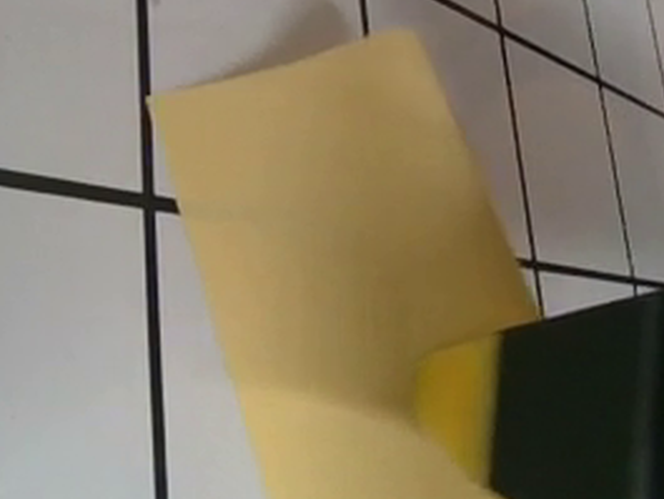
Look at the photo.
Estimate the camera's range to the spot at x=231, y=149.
0.265 m
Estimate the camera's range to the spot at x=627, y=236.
0.478 m
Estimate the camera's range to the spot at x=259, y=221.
0.267 m
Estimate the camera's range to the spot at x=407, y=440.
0.275 m
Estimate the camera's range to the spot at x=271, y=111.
0.278 m
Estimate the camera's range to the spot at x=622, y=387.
0.212 m
